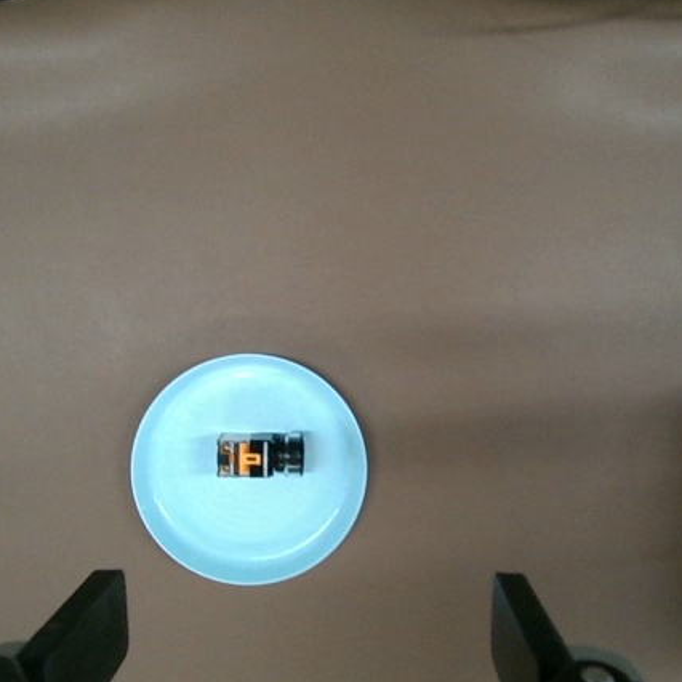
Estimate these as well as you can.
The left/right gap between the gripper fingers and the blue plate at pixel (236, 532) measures 0.083 m left.
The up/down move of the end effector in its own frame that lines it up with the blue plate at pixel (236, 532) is 0.099 m down.
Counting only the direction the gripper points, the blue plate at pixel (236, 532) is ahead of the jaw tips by 0.336 m.
